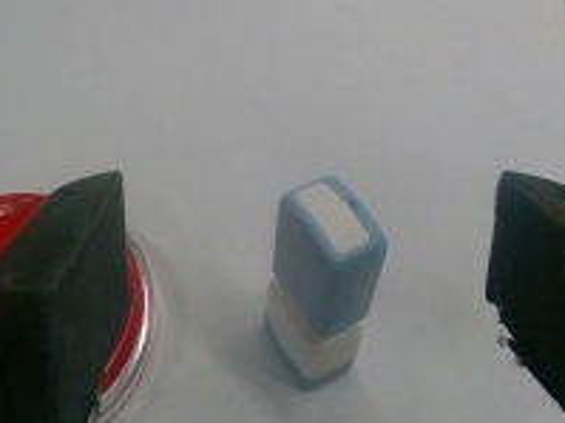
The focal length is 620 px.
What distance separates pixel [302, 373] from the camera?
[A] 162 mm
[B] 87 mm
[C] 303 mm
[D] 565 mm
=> [A] 162 mm
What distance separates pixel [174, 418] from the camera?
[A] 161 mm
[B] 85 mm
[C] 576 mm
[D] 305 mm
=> [A] 161 mm
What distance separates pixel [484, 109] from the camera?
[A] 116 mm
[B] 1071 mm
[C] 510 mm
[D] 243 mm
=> [D] 243 mm
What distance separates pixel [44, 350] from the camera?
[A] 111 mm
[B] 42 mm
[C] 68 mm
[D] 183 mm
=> [C] 68 mm
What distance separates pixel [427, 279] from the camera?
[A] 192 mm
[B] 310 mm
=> [A] 192 mm
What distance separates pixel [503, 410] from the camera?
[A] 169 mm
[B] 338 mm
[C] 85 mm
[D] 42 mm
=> [A] 169 mm
